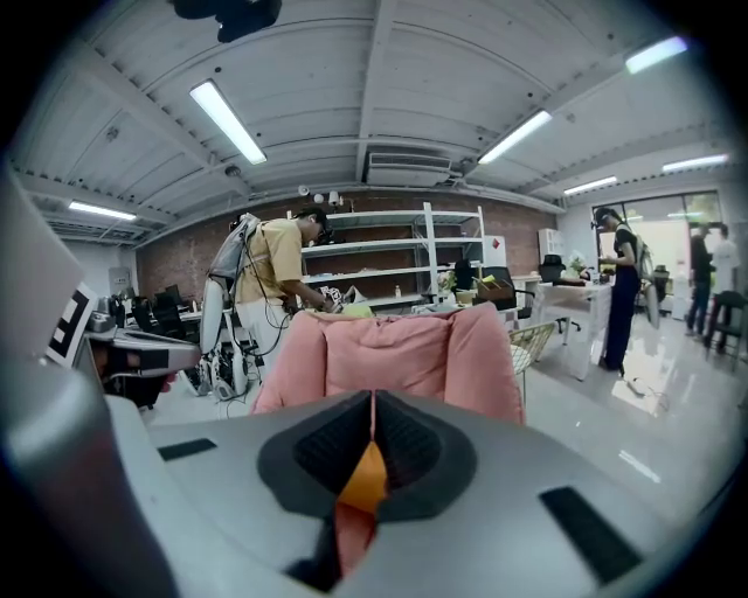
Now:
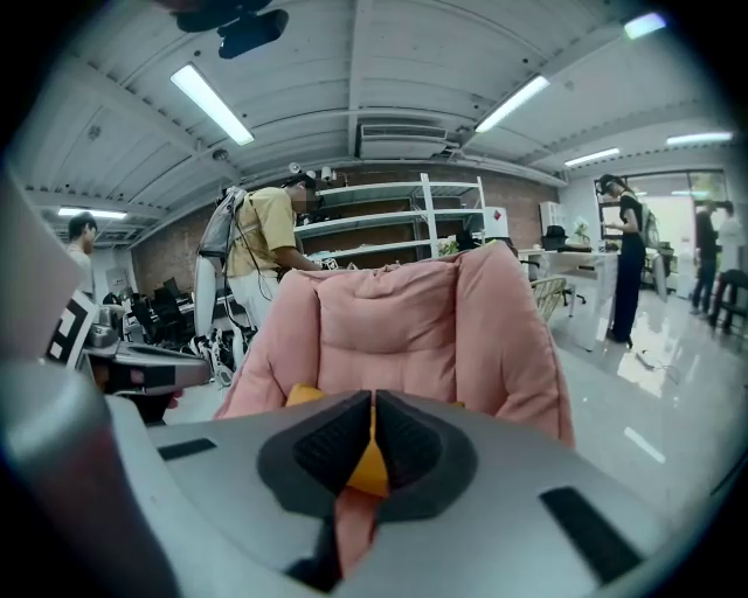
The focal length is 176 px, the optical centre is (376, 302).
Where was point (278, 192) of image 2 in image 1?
[290, 224]
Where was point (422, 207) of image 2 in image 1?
[423, 234]
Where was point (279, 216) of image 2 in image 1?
[289, 249]
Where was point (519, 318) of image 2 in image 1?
[497, 380]
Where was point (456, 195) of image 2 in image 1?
[457, 223]
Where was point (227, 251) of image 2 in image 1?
[236, 277]
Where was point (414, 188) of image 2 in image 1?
[416, 216]
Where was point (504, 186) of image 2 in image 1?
[504, 214]
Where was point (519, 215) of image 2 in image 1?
[517, 242]
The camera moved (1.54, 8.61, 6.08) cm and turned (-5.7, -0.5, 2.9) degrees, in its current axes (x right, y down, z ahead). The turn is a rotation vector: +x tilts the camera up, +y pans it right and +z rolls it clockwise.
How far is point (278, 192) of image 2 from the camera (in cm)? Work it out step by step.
Same point in image 1: (290, 224)
Lens distortion: too large to triangulate
Estimated depth ≈ 75.8 cm
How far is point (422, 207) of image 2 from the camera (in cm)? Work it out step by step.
Same point in image 1: (423, 234)
Lens distortion: too large to triangulate
Estimated depth ≈ 271.8 cm
